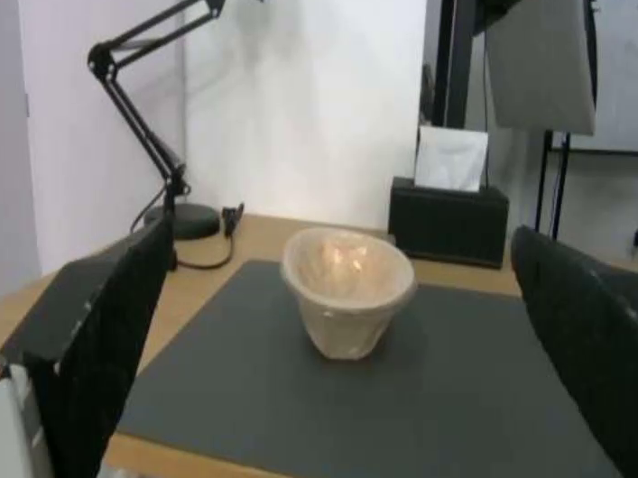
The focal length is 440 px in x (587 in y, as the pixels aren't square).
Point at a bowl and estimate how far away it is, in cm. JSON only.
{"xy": [351, 279], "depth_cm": 57.1}
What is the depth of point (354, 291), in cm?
55.9
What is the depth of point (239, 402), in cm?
41.5
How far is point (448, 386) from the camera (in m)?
0.445
